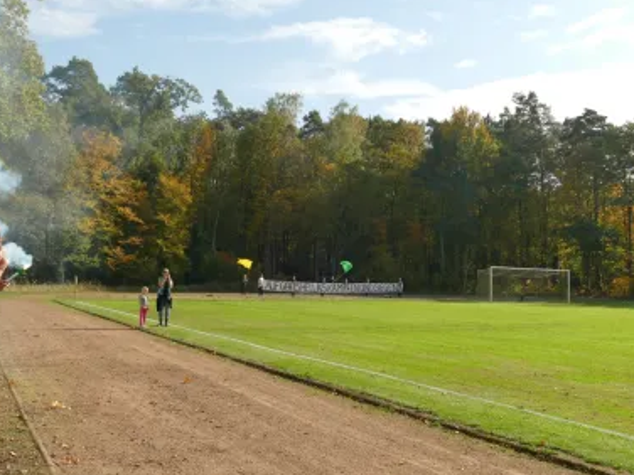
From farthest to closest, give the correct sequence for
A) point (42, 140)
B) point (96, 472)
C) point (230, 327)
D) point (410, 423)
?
point (42, 140), point (230, 327), point (410, 423), point (96, 472)

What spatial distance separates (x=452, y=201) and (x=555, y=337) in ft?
177

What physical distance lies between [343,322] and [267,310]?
7863 millimetres

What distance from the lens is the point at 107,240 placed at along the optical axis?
63821 millimetres

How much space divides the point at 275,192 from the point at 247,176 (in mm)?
3803

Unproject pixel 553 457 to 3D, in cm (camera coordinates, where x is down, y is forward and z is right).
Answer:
(230, 765, 248)

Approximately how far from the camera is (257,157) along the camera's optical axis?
77.8m

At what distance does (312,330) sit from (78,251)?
1550 inches

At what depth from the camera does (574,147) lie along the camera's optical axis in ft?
247

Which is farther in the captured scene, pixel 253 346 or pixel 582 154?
pixel 582 154

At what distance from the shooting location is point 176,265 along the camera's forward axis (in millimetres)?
70554

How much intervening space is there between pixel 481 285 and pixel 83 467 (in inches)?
2429

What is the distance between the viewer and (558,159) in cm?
7536

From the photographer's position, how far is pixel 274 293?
5886cm

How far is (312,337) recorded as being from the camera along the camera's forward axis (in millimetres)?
20851

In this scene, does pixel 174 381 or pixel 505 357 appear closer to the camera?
pixel 174 381

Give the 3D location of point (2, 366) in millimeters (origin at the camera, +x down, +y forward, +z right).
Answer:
(2540, 14353, -6189)

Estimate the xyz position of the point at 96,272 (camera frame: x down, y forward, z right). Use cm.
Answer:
(299, 6307, -1896)

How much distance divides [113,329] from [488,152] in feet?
191

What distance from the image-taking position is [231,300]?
149 feet

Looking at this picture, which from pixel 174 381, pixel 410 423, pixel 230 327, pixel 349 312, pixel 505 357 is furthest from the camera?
pixel 349 312

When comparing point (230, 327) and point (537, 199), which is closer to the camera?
point (230, 327)

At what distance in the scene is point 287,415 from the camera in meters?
9.75
